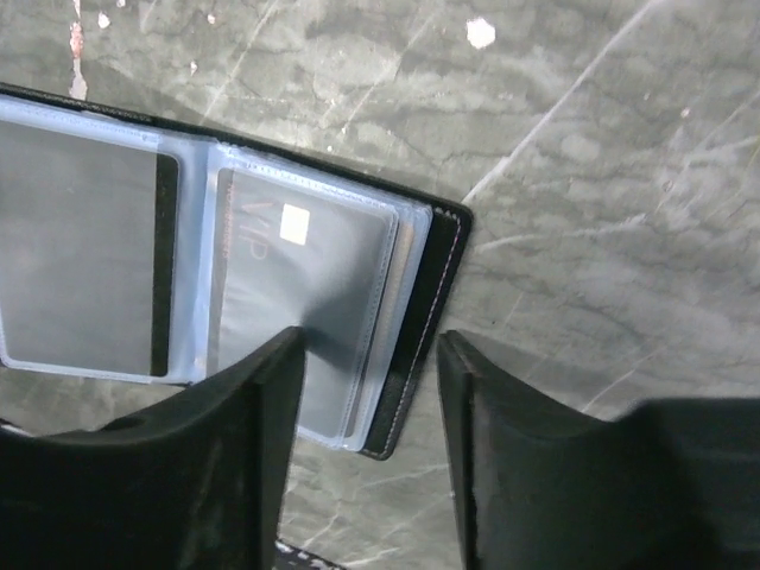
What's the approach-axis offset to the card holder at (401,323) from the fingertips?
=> 0.6 centimetres.
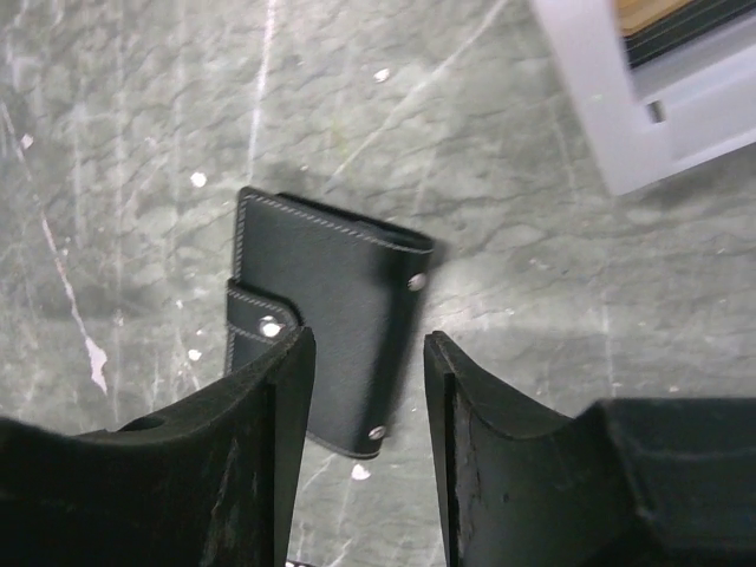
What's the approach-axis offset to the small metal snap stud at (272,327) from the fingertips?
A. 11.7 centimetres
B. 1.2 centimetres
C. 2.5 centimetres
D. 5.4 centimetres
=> C
